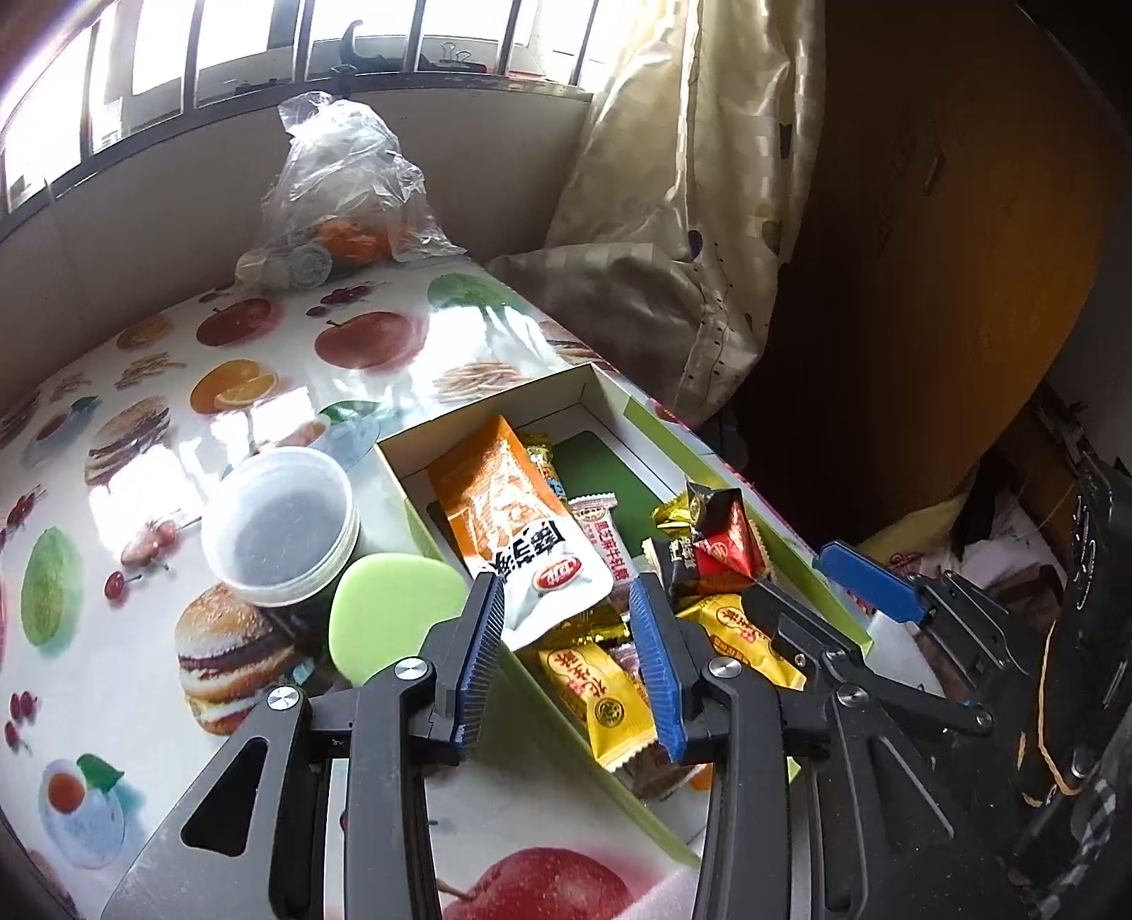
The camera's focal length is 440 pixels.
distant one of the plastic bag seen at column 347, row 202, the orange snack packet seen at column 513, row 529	plastic bag
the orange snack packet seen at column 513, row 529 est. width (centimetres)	5.4
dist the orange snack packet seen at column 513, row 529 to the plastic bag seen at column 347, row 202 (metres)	0.346
